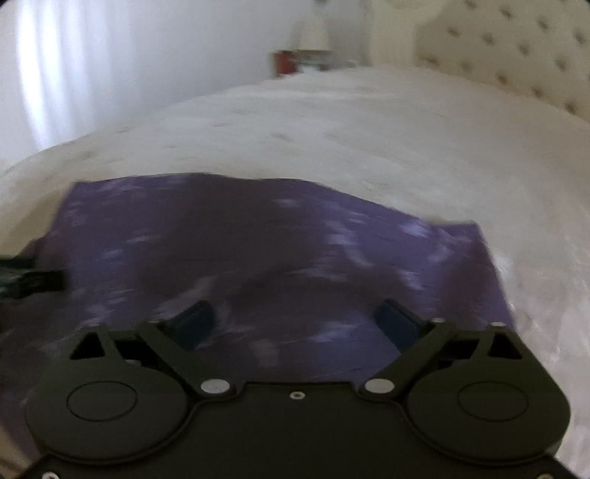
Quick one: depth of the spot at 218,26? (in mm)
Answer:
1069
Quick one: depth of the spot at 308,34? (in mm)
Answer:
1239
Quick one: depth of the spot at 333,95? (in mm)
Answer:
628
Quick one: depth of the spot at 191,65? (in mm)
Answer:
1121
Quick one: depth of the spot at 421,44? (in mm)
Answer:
889
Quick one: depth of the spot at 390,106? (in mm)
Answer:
552
